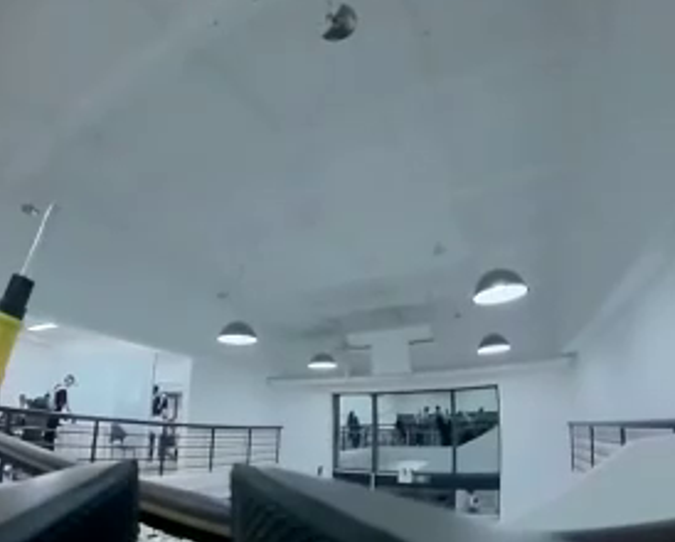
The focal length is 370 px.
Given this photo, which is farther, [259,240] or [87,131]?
[259,240]

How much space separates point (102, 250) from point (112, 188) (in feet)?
3.504

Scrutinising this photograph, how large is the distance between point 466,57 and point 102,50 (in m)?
2.581

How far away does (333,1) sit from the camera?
2142mm

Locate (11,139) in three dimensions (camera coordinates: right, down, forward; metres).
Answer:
(-2.838, -1.303, 2.418)

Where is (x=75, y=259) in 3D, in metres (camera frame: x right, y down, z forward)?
(-3.133, -0.170, 3.761)

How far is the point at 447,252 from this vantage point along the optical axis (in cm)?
503.8

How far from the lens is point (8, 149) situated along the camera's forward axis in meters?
2.500

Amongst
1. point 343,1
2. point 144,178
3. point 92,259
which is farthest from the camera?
point 92,259

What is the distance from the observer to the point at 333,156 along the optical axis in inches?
134.42

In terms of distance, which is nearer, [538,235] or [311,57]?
[311,57]

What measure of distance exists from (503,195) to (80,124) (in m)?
4.180

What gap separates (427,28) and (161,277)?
4170mm

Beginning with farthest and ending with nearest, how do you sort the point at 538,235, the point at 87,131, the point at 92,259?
the point at 538,235 > the point at 92,259 > the point at 87,131

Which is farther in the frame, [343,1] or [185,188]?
[185,188]

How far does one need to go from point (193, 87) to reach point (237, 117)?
17.70 inches

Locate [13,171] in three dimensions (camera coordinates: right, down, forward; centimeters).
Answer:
(-317.7, -111.2, 276.4)

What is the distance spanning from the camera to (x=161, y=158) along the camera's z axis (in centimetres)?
310.7

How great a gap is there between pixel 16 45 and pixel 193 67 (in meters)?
1.328

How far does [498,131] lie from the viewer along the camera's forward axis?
3.294 m

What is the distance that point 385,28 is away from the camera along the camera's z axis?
2.368m

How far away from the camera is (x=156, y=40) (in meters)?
2.113

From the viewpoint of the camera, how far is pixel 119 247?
4.078 m
